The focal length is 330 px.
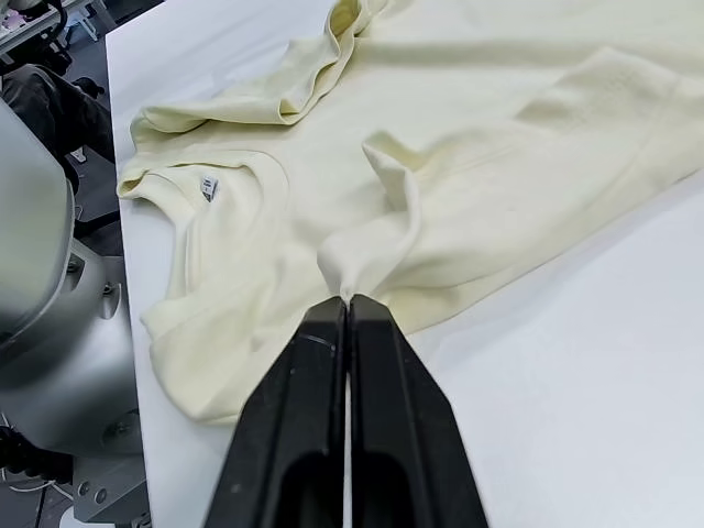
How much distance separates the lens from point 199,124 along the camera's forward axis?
10.43 inches

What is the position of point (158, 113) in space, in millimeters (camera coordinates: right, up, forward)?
(-147, 130, 257)

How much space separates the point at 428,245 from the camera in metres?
0.123

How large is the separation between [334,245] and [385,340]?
2.48 inches

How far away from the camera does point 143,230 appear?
0.702 feet

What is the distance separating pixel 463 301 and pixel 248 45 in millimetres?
386

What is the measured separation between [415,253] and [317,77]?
18.9 cm

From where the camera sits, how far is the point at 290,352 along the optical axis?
0.068 meters

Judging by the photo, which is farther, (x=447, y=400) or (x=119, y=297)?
(x=119, y=297)

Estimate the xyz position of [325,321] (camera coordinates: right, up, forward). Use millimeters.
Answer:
(-6, -9, 77)

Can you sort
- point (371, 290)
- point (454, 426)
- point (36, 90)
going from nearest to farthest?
point (454, 426) < point (371, 290) < point (36, 90)

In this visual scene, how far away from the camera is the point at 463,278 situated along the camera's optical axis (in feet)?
0.405

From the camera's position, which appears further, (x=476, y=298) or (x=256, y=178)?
(x=256, y=178)

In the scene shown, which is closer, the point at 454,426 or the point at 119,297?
the point at 454,426

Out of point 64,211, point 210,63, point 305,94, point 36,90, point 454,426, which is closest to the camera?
point 454,426

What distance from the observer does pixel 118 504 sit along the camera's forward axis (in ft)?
0.760

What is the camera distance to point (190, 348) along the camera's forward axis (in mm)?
139

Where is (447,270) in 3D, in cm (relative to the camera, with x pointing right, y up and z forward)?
(3.5, 0.5, 12.2)

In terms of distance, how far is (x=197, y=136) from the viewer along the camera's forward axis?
25.9 centimetres

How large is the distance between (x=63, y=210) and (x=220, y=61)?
0.273 m

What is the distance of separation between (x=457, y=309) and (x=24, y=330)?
174 millimetres

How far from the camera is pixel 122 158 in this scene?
0.286 meters

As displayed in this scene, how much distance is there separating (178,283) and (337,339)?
13.1 cm
